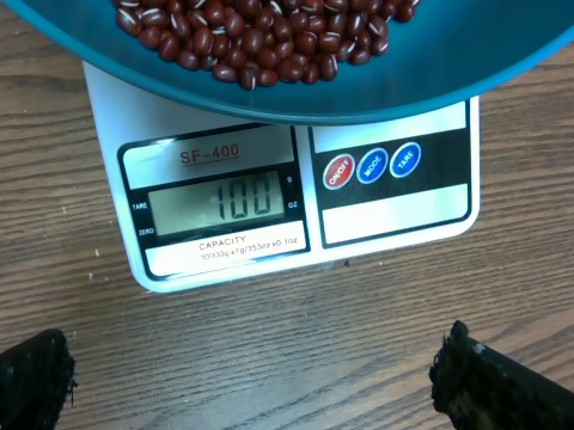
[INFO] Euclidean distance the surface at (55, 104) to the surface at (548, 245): 24.0 centimetres.
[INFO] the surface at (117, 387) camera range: 17.3 centimetres.
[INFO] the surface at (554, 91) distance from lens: 19.3 centimetres.
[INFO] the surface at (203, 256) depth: 15.8 centimetres.
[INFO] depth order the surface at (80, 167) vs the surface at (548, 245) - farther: The surface at (548, 245).
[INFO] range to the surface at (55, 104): 15.5 centimetres.
